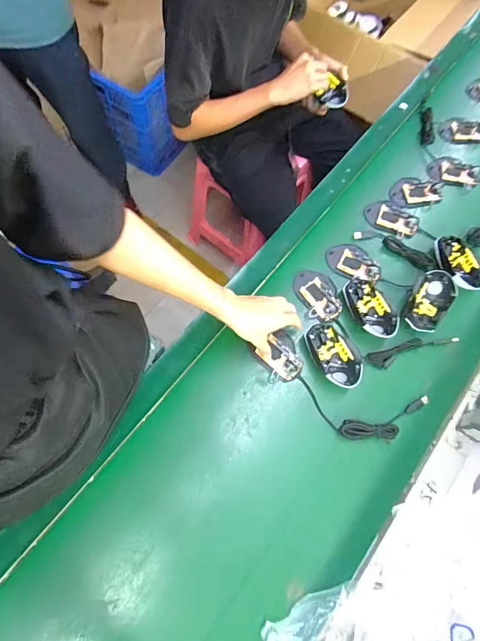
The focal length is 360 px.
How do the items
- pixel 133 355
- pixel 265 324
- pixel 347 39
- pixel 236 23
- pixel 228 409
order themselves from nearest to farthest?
pixel 133 355
pixel 265 324
pixel 228 409
pixel 236 23
pixel 347 39

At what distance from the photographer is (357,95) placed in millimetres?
1049

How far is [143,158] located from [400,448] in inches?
58.09

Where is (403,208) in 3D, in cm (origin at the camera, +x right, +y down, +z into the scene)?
(33.5, -22.9, 73.3)

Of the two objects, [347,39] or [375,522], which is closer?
[375,522]

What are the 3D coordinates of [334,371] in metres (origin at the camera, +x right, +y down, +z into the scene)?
(0.165, 0.089, 0.624)

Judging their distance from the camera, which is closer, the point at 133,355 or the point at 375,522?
the point at 133,355

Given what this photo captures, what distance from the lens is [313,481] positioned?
23.33 inches

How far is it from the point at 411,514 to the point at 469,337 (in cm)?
32.3

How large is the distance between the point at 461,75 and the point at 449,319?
631 millimetres

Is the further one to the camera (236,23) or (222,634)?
(236,23)

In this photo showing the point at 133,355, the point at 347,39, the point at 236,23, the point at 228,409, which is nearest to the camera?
the point at 133,355

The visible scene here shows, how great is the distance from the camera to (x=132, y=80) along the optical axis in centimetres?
156.2

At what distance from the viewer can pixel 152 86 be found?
126.0 centimetres

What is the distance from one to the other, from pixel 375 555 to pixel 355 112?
3.702ft

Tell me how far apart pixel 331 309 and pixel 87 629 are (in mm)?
611

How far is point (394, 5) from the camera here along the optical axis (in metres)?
1.167

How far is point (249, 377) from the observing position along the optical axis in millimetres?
620

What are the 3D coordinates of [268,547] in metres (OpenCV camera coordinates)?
(0.044, 0.356, 0.561)

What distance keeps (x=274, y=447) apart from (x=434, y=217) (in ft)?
1.823

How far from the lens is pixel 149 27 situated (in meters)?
1.462

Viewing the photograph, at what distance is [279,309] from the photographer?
1.901 feet

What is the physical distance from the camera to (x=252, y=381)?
618mm
